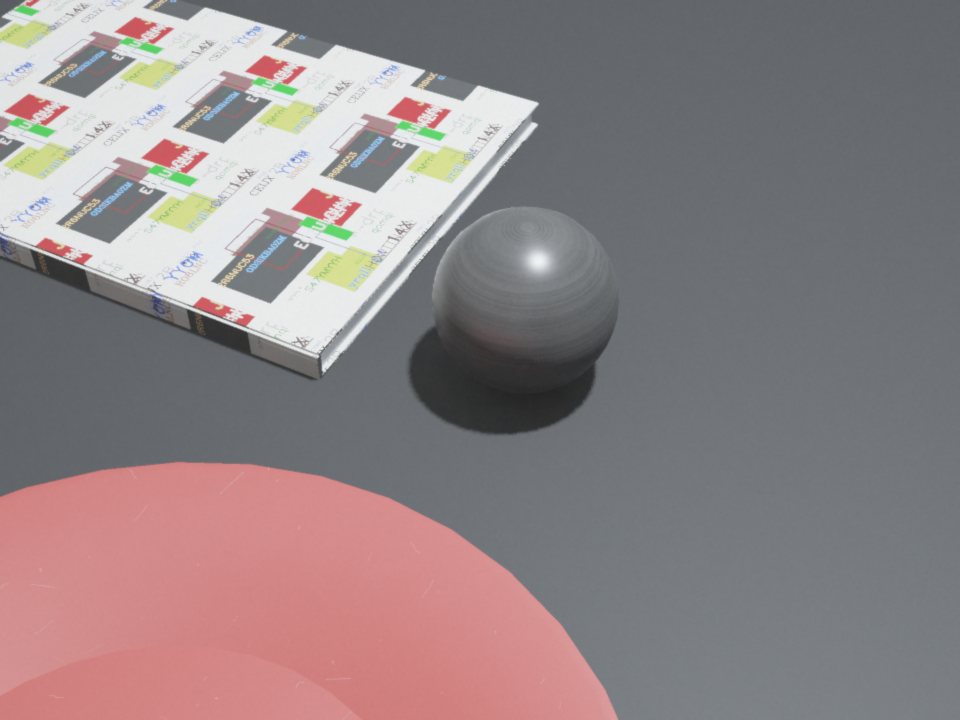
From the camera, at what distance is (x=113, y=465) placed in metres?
0.387

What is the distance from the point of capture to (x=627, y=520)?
1.219 ft

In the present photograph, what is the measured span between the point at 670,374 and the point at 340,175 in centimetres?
14.4

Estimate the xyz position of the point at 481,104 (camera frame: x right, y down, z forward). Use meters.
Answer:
(0.001, -0.099, 0.503)

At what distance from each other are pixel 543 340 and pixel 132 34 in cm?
26.9

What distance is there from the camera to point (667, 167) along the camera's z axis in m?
0.492

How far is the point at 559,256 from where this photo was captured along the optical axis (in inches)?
14.63

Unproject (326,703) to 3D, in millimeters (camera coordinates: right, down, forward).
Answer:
(-38, 86, 325)

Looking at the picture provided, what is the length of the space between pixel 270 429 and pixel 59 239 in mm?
113

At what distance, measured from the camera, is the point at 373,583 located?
0.340m

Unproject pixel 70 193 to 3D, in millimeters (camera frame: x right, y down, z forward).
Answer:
(-146, -59, 464)

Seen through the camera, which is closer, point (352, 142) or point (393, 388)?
point (393, 388)

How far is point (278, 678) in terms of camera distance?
330 millimetres

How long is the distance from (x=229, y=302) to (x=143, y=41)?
171 millimetres

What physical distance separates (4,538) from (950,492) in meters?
0.266

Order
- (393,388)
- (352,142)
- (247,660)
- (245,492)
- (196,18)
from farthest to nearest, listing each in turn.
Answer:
(196,18) → (352,142) → (393,388) → (245,492) → (247,660)

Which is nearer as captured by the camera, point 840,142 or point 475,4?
point 840,142

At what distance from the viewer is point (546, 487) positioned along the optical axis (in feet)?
1.248

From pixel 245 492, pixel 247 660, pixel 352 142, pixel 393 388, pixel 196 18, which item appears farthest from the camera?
pixel 196 18

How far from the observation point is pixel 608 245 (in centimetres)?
45.9

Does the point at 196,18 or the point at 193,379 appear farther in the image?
the point at 196,18

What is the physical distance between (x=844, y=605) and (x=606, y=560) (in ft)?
0.213

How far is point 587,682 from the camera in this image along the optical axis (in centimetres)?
31.3
